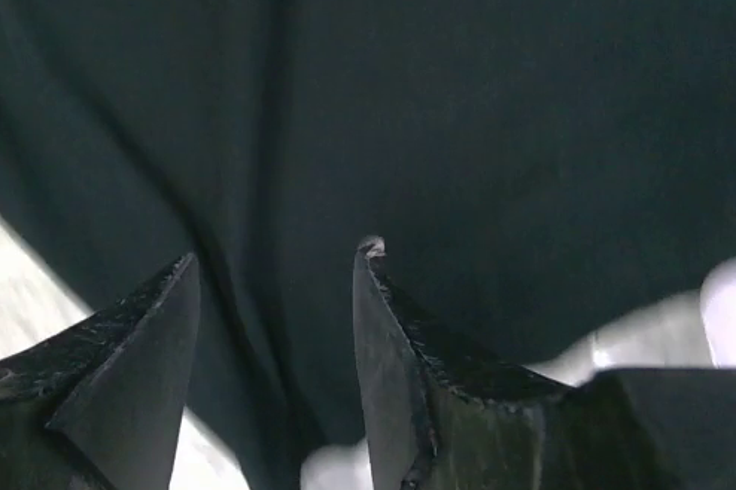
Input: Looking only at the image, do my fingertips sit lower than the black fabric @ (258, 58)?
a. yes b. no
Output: a
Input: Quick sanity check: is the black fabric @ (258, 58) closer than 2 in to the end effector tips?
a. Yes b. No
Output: b
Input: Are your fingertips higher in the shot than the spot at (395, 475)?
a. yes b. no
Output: a
